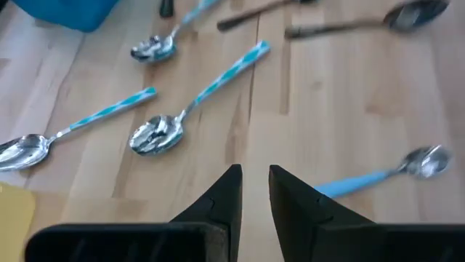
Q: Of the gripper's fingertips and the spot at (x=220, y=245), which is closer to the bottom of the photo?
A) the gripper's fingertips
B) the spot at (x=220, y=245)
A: B)
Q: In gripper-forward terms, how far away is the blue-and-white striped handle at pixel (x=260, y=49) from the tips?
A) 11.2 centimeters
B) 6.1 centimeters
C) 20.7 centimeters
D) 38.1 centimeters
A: C)
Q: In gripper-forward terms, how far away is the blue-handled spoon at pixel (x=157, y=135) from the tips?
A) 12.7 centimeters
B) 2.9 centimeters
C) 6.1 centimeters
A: A)
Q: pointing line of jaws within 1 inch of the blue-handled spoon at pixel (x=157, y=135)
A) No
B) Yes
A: A)
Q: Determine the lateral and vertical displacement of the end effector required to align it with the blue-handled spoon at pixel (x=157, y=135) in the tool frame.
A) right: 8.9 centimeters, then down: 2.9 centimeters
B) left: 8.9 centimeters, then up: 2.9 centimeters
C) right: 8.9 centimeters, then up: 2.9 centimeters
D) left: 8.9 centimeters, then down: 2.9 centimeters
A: D)
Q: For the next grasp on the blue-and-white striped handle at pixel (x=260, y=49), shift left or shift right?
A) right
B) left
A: A)
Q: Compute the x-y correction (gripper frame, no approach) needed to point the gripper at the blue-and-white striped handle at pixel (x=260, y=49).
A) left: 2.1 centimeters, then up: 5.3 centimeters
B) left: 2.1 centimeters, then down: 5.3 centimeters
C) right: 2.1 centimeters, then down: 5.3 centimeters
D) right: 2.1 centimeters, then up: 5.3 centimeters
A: D)
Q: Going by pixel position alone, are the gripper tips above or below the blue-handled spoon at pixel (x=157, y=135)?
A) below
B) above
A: A)
